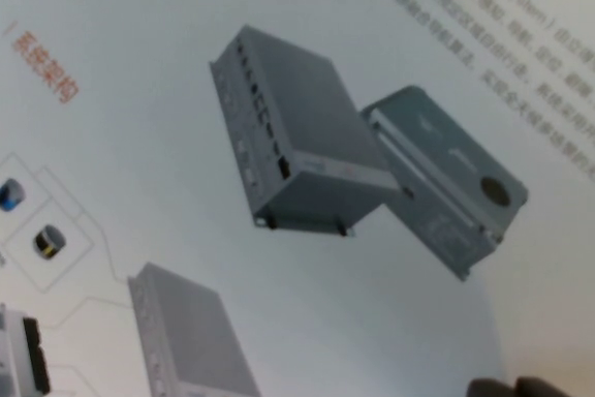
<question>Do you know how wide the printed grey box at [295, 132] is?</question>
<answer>3.0 centimeters</answer>
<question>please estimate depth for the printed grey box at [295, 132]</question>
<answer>13.8 centimeters</answer>
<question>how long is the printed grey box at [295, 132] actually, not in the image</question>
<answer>5.3 centimeters</answer>
